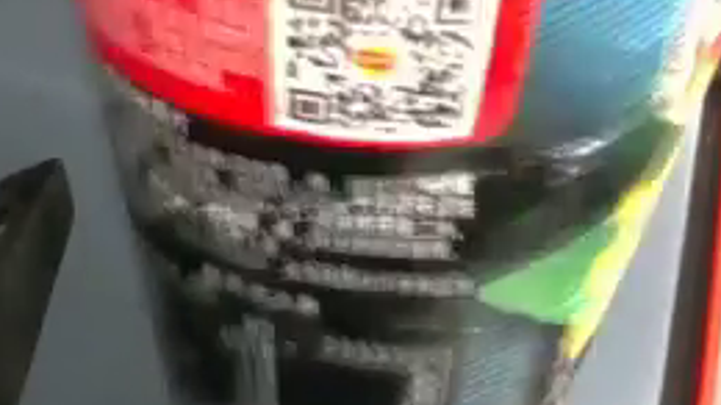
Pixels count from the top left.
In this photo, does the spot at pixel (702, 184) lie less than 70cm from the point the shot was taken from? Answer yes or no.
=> Yes
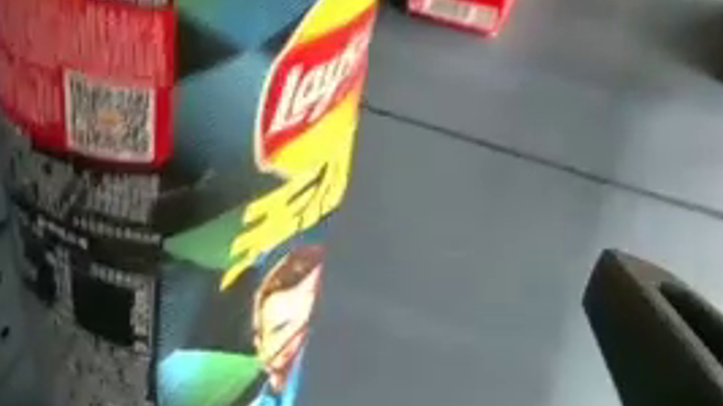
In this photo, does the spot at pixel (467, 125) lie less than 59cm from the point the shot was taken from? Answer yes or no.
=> Yes
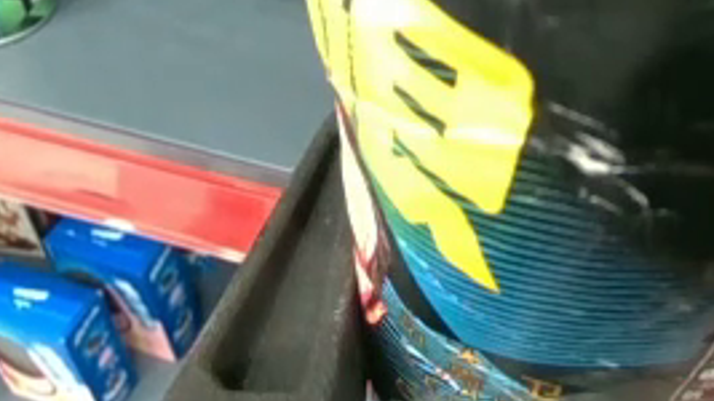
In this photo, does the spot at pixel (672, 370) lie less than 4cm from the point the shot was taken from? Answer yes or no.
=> No
